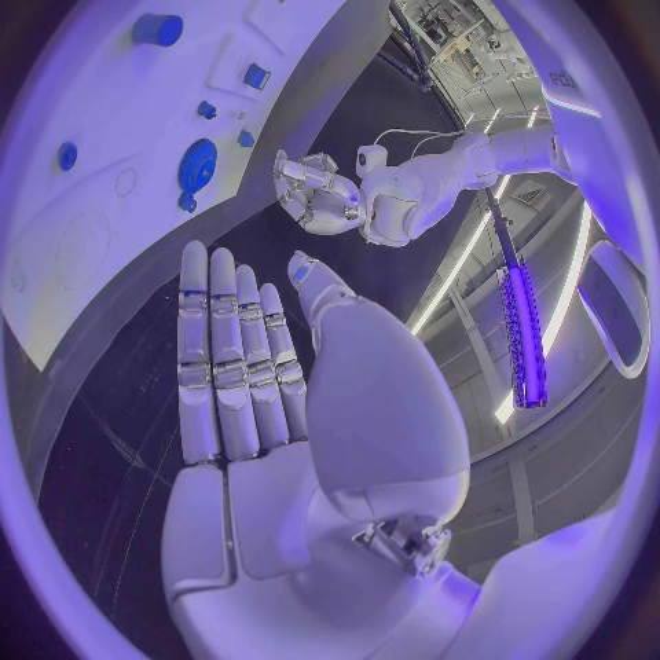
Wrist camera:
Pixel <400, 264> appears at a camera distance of 1087 mm.
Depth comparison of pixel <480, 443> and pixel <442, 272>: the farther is pixel <442, 272>.
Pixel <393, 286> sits 1163 mm from the camera.
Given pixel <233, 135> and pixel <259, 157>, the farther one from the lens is pixel <259, 157>.
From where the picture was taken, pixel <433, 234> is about 974 mm away.
